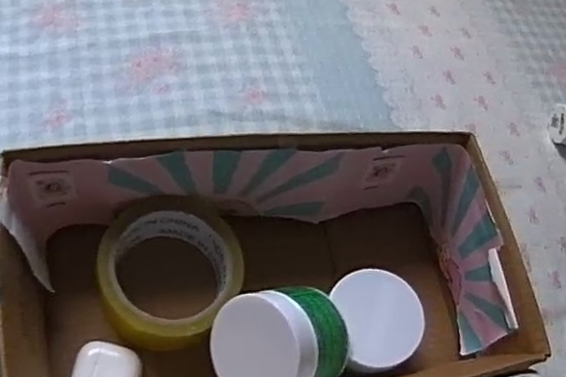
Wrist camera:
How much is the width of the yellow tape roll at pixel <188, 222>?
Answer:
9.4 cm
